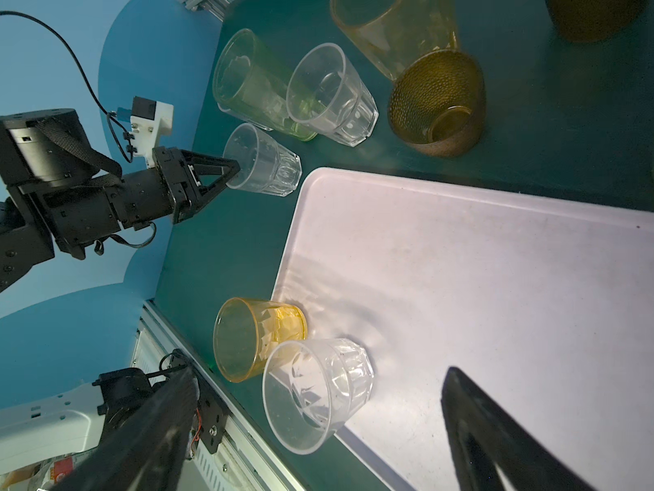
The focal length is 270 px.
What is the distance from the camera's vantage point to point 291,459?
354 millimetres

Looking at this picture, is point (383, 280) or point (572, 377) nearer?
point (572, 377)

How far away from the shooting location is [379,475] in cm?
27.9

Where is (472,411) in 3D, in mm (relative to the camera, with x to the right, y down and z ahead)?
(41, 44, 83)

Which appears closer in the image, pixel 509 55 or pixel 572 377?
pixel 572 377

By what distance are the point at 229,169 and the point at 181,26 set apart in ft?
1.598

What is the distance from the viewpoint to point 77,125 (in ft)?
0.786

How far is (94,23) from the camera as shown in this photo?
488mm

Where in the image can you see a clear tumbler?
(319, 383)

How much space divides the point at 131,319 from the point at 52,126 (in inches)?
22.64

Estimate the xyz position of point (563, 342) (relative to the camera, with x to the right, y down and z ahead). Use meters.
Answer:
(0.176, 0.067, 0.220)

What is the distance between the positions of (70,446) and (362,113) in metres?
0.548

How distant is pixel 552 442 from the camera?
0.218 metres

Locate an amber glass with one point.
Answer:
(259, 336)

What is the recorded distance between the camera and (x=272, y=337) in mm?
305

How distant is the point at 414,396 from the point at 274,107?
33.0 cm

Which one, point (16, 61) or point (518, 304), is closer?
point (518, 304)

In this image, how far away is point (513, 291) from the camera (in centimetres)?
24.1

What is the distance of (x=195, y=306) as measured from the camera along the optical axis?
1.760 ft
